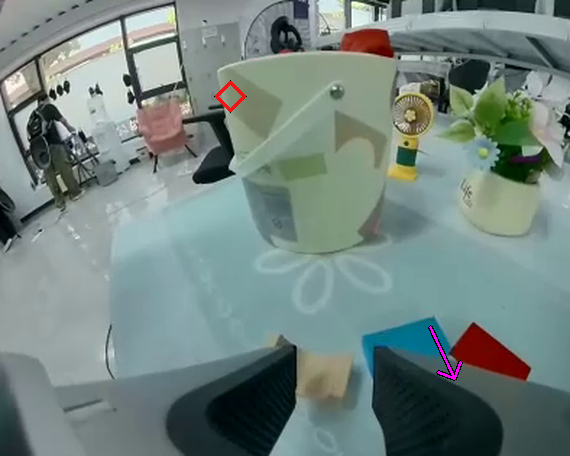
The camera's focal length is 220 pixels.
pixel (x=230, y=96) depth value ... 6.8 in
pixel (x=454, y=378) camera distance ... 1.6 in
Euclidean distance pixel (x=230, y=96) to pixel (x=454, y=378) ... 8.9 in
